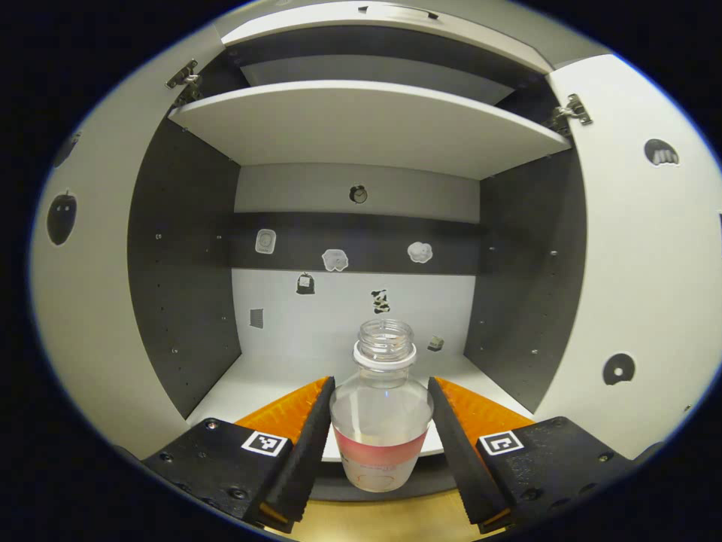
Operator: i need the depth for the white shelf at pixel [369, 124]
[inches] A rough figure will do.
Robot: 9 inches.
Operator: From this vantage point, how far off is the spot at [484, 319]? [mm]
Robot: 385 millimeters.
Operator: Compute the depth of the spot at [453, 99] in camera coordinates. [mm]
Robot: 163 millimeters.
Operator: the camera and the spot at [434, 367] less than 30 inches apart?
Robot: Yes.
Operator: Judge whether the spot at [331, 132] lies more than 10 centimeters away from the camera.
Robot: Yes.
